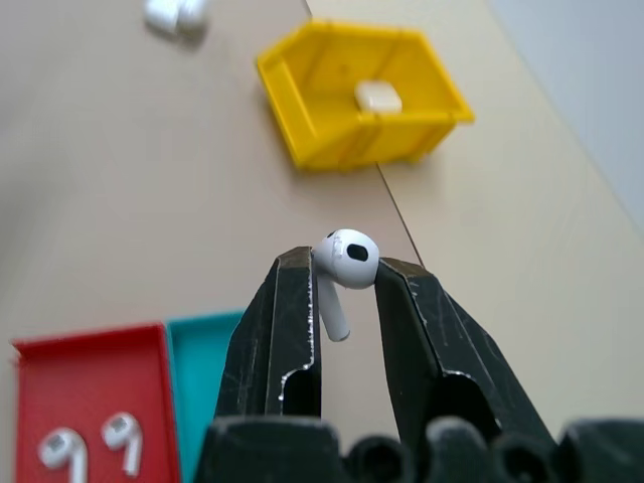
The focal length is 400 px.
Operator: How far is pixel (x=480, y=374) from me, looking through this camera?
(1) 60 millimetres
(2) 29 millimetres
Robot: (1)
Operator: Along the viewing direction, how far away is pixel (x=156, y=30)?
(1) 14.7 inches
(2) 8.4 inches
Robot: (1)
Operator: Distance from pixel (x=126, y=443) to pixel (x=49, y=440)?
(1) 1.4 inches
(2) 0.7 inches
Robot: (1)
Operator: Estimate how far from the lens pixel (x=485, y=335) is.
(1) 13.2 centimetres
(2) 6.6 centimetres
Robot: (2)
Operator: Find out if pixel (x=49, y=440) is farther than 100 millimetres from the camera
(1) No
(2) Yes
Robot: (2)
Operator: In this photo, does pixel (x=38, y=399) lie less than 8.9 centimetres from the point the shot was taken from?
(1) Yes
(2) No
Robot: (2)
